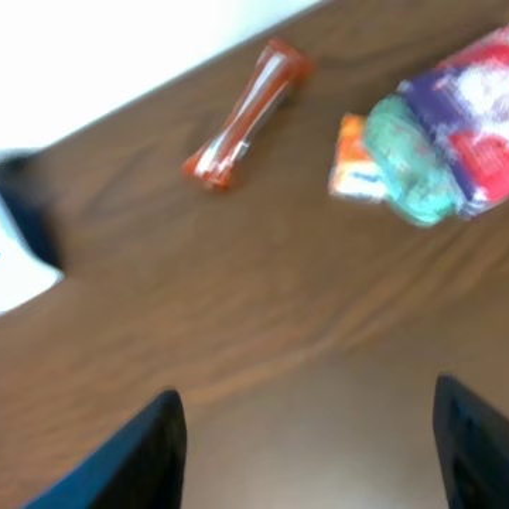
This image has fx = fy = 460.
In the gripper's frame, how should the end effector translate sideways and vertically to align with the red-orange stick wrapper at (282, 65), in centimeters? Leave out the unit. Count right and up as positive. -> -1.7, 5.1
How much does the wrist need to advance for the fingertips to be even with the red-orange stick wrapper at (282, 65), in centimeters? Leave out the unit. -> 44.0
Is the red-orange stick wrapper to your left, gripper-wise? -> yes
